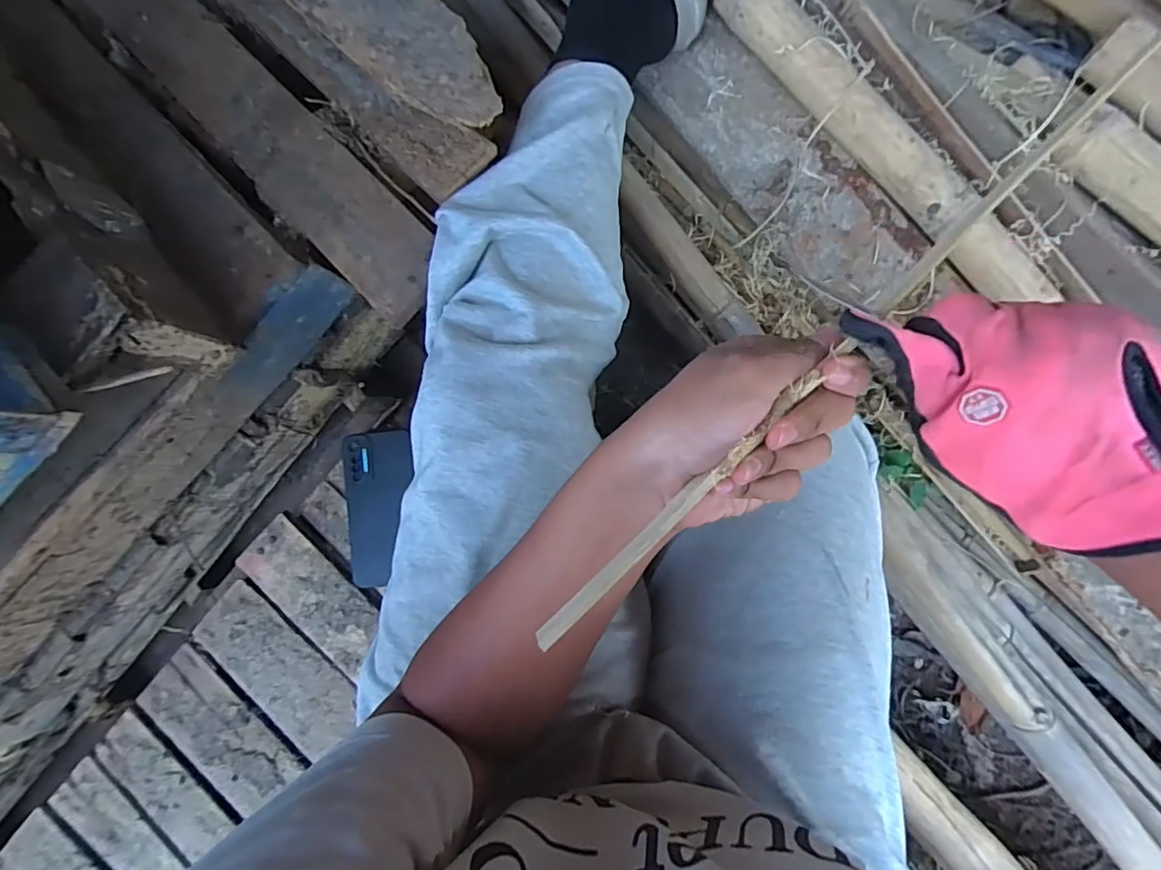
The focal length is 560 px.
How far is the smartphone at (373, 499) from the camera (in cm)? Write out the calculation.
Opposite edges: (373, 431), (385, 586)
True span across the line of sight ≈ 16.6 cm
Apparent span = √((385 - 373)² + (586 - 431)²) = 155 px
Distance = focal length · true span / apparent span = 560 · 16.6 / 155 = 60.0 cm
